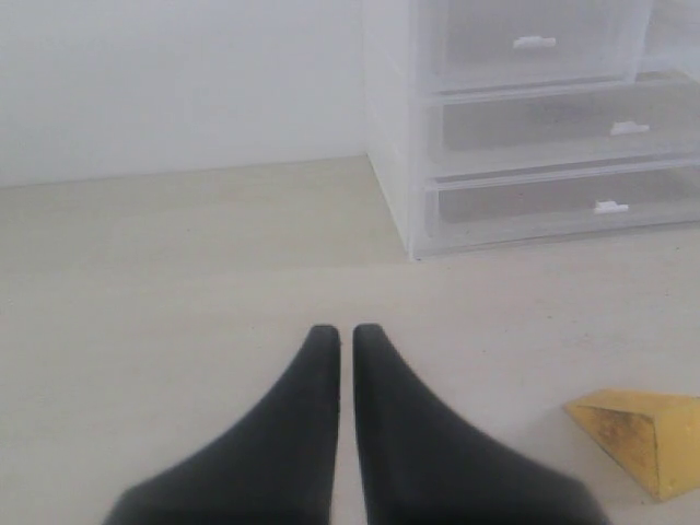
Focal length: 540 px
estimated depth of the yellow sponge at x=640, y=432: 29 cm
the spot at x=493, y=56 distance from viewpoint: 41 cm
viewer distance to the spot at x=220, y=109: 64 cm
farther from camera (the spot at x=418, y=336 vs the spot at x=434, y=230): The spot at x=434, y=230
